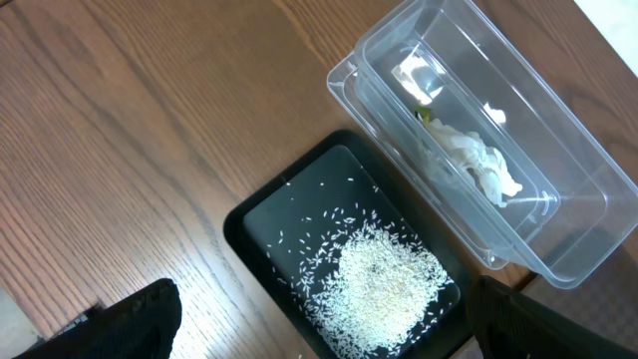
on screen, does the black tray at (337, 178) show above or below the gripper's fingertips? above
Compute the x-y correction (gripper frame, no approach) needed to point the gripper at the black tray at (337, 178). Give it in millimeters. 19mm right, then 102mm down
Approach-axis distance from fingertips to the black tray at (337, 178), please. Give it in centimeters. 29.0cm
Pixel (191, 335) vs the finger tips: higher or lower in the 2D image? lower
